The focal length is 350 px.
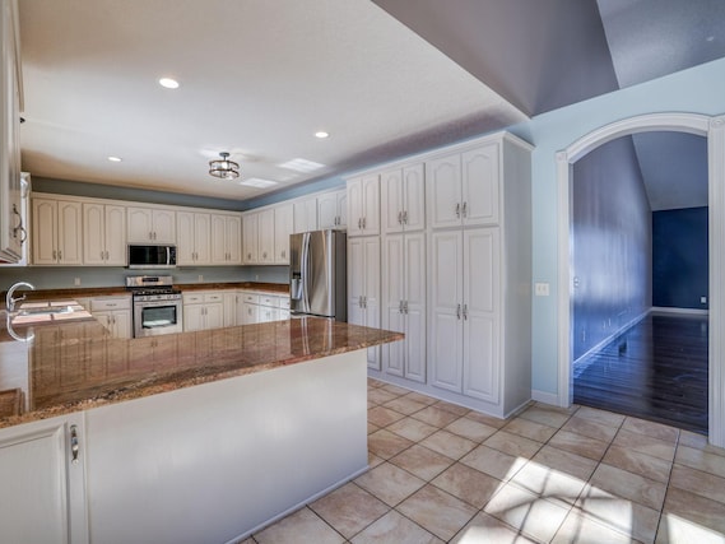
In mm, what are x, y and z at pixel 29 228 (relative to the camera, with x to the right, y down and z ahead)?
(-4292, -559, 4352)

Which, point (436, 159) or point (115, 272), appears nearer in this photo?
point (436, 159)

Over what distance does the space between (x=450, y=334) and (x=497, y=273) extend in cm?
75

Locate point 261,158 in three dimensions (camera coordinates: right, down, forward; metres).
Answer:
(-1.25, -1.39, 4.28)

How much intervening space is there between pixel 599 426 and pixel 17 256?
4065 mm

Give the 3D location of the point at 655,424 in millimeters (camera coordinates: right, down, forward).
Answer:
(2355, 1233, 2965)

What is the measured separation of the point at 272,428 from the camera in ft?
5.78

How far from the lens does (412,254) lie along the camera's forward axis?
147 inches

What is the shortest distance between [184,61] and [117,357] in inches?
73.6

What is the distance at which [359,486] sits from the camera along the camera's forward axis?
2.12 m

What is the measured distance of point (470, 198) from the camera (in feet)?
10.7

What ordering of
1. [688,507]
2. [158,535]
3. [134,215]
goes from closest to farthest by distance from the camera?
[158,535] → [688,507] → [134,215]

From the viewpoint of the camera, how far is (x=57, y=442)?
1136mm

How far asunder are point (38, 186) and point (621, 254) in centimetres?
963

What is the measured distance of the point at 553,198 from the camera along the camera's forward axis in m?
3.37

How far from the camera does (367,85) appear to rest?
2.61 m

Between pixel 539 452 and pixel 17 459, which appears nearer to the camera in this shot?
pixel 17 459

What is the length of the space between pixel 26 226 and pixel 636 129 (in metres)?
6.17

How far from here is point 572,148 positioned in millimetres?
3244

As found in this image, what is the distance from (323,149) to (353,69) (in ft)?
5.54

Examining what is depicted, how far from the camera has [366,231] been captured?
4151 millimetres

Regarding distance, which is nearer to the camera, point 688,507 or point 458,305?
point 688,507

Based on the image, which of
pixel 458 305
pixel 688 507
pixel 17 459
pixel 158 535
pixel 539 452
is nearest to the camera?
pixel 17 459
